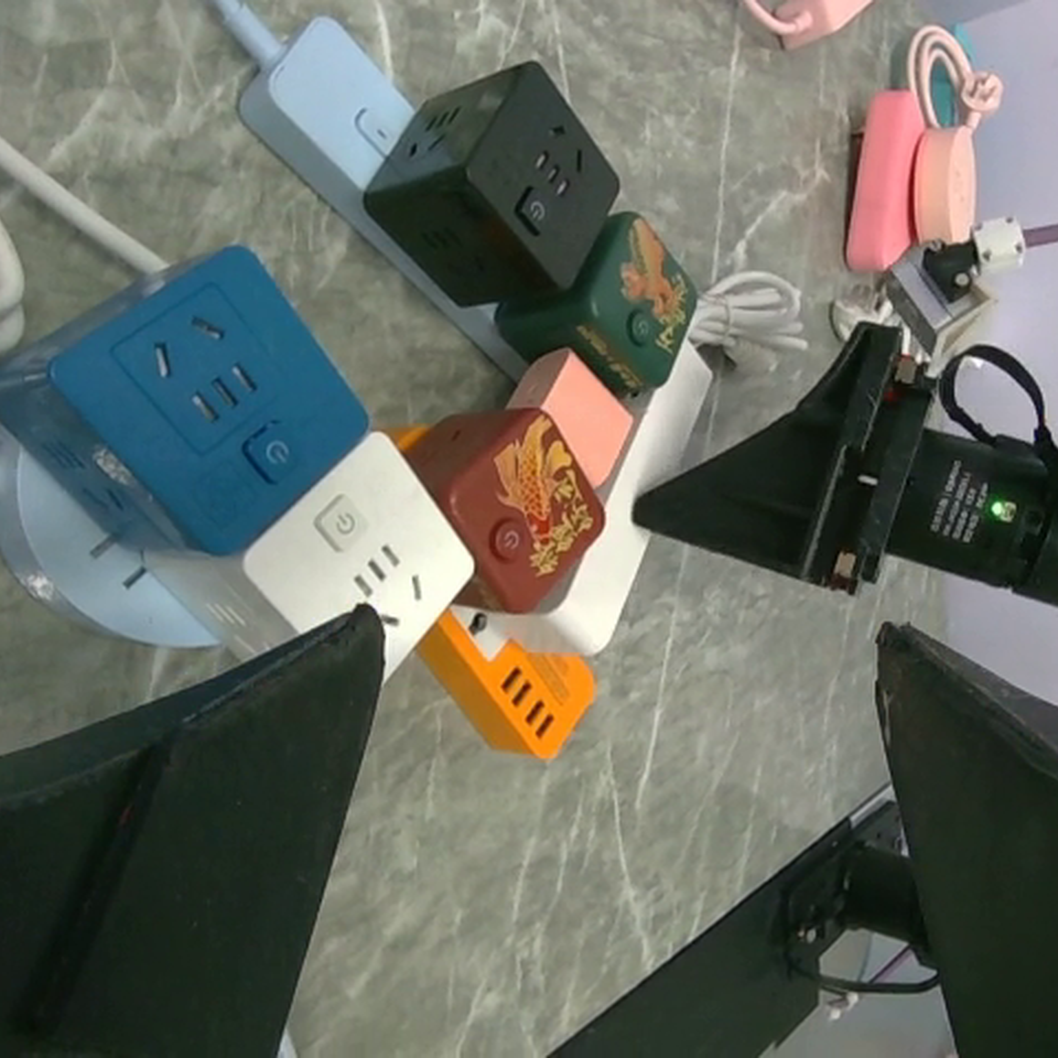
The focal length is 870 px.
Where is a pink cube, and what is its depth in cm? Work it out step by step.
Location: (558, 384)
Opposite edges: (530, 369), (619, 454)
Apparent span = sqrt((619 - 530)^2 + (454 - 369)^2) = 123 px
Physical span: about 5.0 cm
Distance = focal length * physical span / apparent span = 870 * 5.0 / 123 = 35.4 cm
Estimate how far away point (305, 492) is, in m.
0.234
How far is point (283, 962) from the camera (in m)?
0.113
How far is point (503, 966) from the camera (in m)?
0.415
